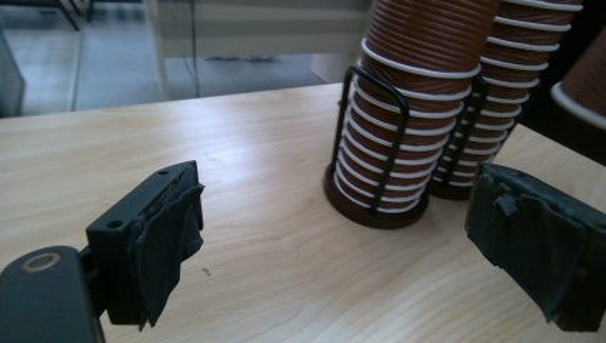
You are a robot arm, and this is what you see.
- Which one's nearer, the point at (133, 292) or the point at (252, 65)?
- the point at (133, 292)
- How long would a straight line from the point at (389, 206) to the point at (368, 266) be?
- approximately 5.9 centimetres
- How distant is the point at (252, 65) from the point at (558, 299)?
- approximately 245.2 centimetres
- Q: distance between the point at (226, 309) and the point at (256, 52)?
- approximately 161.4 centimetres
